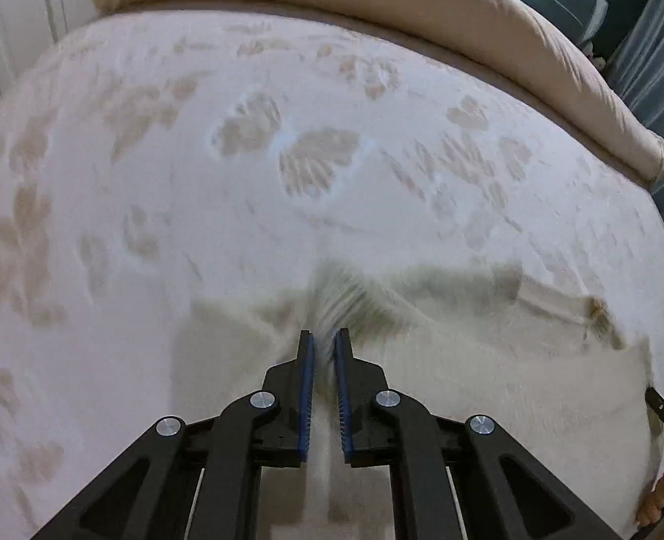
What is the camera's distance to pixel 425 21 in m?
0.370

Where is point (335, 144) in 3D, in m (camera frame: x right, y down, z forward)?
(0.003, -0.097, 0.222)

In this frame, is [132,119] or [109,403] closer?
[109,403]

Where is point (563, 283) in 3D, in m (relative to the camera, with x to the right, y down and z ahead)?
(0.222, 0.014, 0.231)

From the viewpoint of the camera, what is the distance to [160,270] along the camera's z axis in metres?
0.150

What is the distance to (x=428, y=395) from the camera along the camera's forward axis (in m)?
0.157

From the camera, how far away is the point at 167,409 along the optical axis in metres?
0.123

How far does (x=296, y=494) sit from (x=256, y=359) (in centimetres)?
7.6

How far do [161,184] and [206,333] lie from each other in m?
0.104

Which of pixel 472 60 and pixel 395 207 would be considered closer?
pixel 395 207

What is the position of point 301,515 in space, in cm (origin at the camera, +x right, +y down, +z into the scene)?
(-1.5, 12.7, 11.9)

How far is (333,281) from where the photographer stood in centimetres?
17.5

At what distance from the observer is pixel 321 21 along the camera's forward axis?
0.339 m

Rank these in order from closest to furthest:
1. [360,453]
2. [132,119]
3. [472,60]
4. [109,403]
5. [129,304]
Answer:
[360,453] < [109,403] < [129,304] < [132,119] < [472,60]

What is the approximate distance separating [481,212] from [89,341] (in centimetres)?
29.3

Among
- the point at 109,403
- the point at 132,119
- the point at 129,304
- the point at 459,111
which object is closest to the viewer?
the point at 109,403

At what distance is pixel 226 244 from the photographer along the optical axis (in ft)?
0.549

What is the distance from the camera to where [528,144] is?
0.325m

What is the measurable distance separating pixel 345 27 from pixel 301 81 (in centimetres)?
20.8

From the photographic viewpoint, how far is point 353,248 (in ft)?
0.613

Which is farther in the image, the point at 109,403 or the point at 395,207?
the point at 395,207

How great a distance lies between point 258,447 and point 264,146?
0.645 feet

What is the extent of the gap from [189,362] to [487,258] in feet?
0.700
